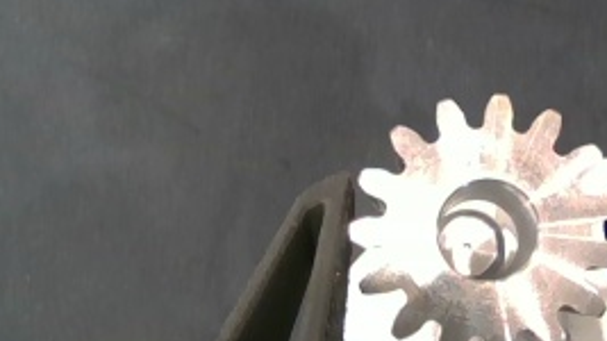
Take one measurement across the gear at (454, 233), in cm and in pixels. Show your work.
True size ~ 3.6 cm
Edge pixels: (351, 233), (601, 233)
Size in the image = 601 - 351 = 250 px
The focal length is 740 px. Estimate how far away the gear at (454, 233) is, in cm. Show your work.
Distance = focal length * true size / size in the image = 740 * 3.6 / 250 = 10.7 cm
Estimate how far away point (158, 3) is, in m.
0.18
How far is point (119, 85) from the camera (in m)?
0.18
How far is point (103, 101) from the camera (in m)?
0.18
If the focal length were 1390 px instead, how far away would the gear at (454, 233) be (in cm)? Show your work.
Distance = focal length * true size / size in the image = 1390 * 3.6 / 250 = 20.0 cm
